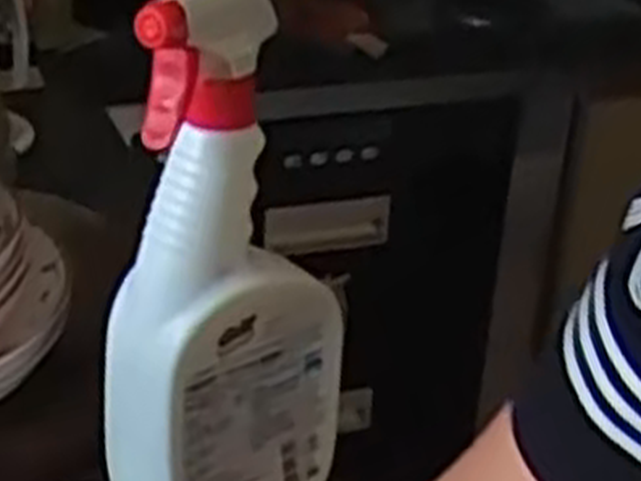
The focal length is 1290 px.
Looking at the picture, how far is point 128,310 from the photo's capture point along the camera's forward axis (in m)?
0.583

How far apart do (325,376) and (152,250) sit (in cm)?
12.8

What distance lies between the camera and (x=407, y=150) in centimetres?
148.9

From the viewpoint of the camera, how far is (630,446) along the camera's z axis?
1.028 feet

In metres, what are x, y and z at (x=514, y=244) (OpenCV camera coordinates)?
(0.224, 0.005, 1.521)

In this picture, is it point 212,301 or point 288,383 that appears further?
point 288,383

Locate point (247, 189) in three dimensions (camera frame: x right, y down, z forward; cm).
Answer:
(-3.2, -2.3, 57.1)

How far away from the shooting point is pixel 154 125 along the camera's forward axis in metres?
0.524

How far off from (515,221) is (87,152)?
52.2 cm

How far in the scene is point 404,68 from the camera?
1.441 meters

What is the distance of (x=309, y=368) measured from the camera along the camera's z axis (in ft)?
2.102

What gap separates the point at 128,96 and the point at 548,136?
48.3 cm

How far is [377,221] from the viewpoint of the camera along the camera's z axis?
59.27 inches

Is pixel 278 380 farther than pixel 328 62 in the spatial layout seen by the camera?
No

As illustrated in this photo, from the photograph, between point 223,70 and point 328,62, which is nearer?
point 223,70

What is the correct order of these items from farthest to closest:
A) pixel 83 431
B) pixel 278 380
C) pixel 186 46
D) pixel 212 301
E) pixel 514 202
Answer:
pixel 514 202 > pixel 83 431 > pixel 278 380 > pixel 212 301 > pixel 186 46

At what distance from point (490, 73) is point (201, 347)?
987 millimetres

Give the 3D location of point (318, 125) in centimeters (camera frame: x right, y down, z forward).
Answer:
(-0.2, -12.5, 140.7)

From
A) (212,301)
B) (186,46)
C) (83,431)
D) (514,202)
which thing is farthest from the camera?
(514,202)

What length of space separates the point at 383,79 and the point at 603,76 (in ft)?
0.837

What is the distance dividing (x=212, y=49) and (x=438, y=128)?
98.7 cm

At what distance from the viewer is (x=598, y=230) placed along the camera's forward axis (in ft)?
5.014

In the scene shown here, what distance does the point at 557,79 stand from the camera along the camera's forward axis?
147.4 centimetres
